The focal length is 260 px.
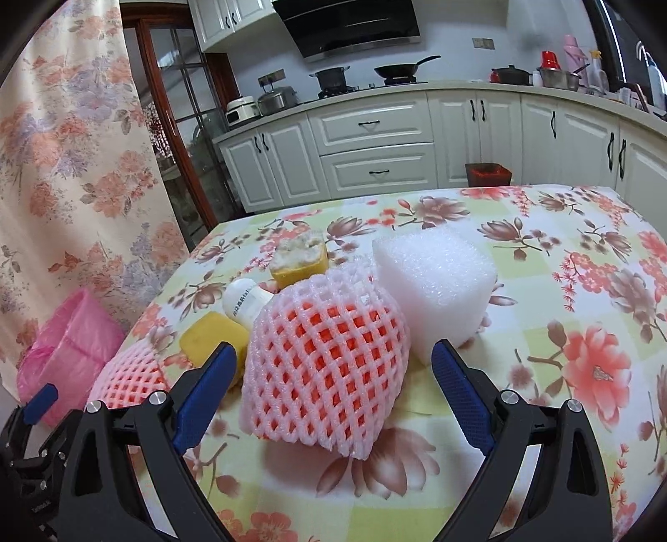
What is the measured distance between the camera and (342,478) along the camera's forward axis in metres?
0.111

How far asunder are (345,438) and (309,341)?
4.7cm

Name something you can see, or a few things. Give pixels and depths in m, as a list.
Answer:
- small red bin (488,173): 1.147 m
- white foam block (438,284): 0.122 m

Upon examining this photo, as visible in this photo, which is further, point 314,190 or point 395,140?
point 314,190

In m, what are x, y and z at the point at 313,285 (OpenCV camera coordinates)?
(-0.011, 0.005, 0.128)

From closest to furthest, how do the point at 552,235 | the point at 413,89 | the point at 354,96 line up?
the point at 552,235, the point at 413,89, the point at 354,96

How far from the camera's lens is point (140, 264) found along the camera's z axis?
0.505m

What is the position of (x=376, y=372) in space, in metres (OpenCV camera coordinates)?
(0.019, 0.044, 0.109)

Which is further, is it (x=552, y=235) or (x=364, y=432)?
(x=552, y=235)

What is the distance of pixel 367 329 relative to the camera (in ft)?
0.375

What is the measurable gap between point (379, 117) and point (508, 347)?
4.943ft

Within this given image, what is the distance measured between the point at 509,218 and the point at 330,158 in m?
1.474

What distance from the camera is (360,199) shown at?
1.230 ft

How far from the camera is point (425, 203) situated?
0.320 m

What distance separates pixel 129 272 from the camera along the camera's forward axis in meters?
0.463

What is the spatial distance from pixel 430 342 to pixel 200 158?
219.1 centimetres

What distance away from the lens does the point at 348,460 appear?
0.118 m

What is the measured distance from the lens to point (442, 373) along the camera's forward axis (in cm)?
9.9
